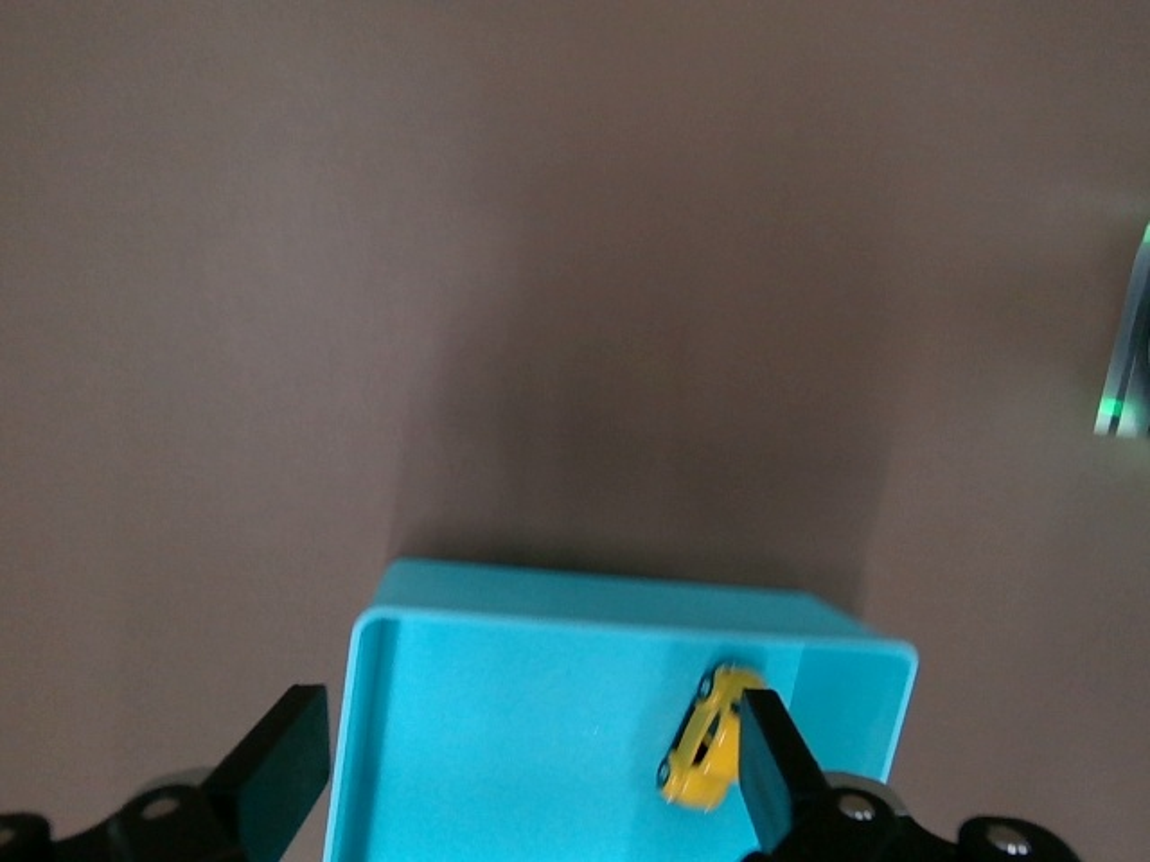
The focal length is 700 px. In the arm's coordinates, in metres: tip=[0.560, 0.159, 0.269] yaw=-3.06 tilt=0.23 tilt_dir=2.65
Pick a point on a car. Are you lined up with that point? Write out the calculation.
Car: at (696, 776)
Going straight down, the gripper lands at: (480, 458)
Offset right in the picture ≈ 0.124 m
Offset up in the picture ≈ -0.207 m
Picture right, in the arm's axes = (cos(yaw), sin(yaw)) = (cos(-3.06), sin(-3.06)) = (-0.997, -0.082)
Picture up, in the arm's axes = (-sin(yaw), cos(yaw)) = (0.082, -0.997)
Move = offset right × picture right + offset up × picture up = 0.124 × (-0.997, -0.082) + (-0.207) × (0.082, -0.997) = (-0.141, 0.196) m
Goal = tip + move = (0.560, 0.159) + (-0.141, 0.196) = (0.419, 0.355) m
Distance to move = √((-0.141)² + 0.196²) = 0.241 m
Lined up (within 0.02 m)? 0.241 ≥ 0.02, so no
